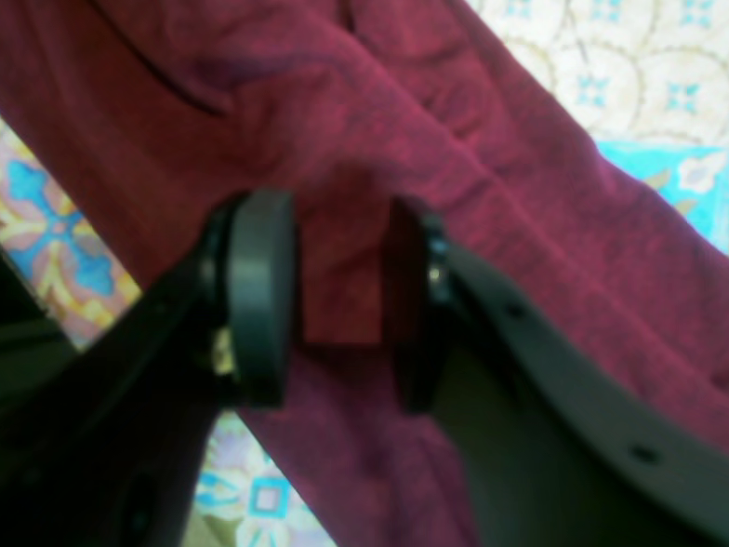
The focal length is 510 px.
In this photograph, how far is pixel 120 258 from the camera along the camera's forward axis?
0.570 ft

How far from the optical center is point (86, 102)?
0.169m

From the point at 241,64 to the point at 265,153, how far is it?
0.092ft

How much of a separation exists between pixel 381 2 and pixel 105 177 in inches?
4.37

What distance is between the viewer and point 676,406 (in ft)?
0.498

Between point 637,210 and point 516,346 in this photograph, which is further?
point 637,210

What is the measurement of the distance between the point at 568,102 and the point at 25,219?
19.7 centimetres

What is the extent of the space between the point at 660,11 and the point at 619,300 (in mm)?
97

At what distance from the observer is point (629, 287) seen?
0.172m

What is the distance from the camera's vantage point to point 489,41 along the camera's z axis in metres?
0.172

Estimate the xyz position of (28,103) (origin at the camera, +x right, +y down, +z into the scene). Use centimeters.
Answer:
(-12.0, -6.0, 17.1)

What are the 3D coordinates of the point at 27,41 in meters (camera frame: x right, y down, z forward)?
(-0.120, -0.083, 0.171)

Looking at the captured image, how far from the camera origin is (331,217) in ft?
0.497

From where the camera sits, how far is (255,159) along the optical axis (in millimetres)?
152

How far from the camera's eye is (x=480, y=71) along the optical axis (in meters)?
0.171

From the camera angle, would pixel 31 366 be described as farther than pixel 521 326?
Yes

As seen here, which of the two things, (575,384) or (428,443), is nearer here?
(575,384)

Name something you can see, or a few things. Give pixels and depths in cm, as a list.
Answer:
- t-shirt (257,65): 15.0 cm
